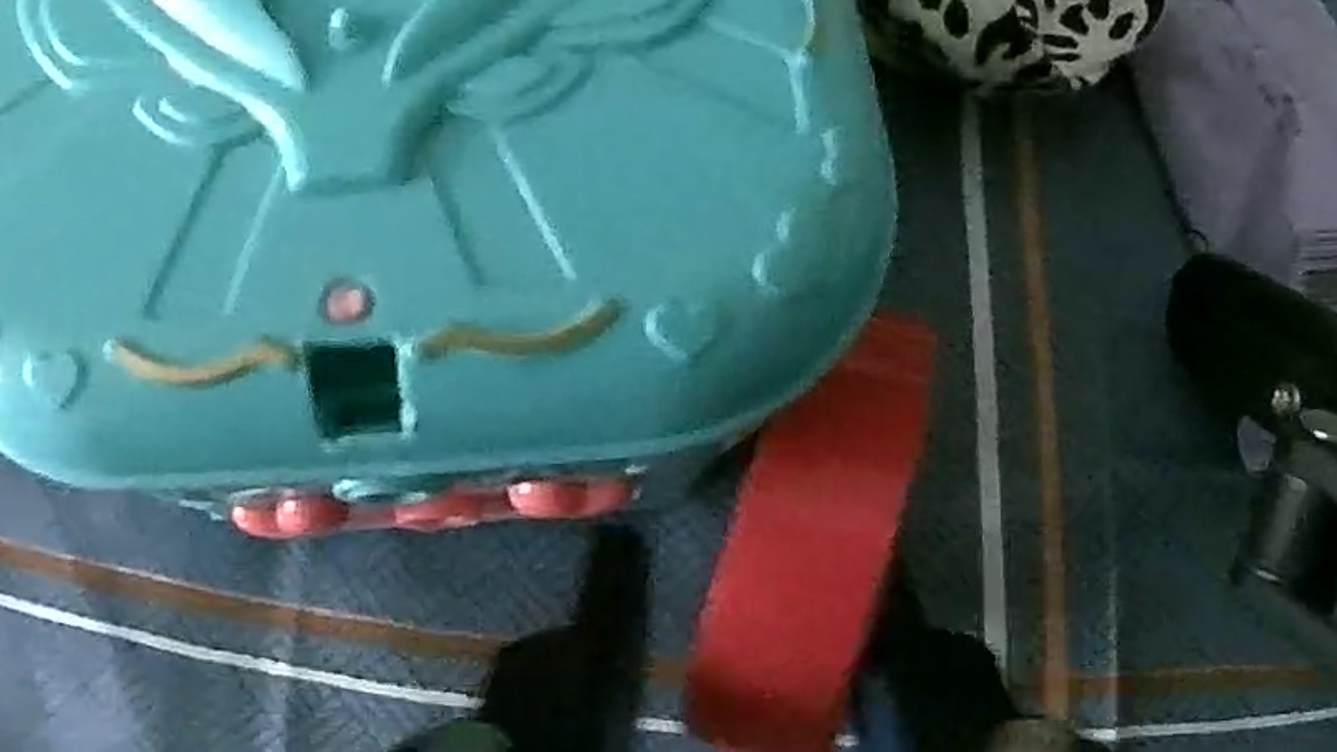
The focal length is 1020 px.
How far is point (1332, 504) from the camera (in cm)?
7.8
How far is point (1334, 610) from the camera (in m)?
0.077
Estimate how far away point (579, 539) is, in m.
0.139
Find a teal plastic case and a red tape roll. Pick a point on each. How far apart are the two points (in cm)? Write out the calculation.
Teal plastic case: pixel (390, 86), depth ≈ 6.7 cm
Red tape roll: pixel (820, 534), depth ≈ 9.4 cm
Gap across the image ≈ 4.9 cm
Depth gap = 9.4 - 6.7 = 2.7 cm
Straight-line distance = sqrt(gap across the image^2 + depth gap^2) = sqrt(4.9^2 + 2.7^2) = 5.6 cm
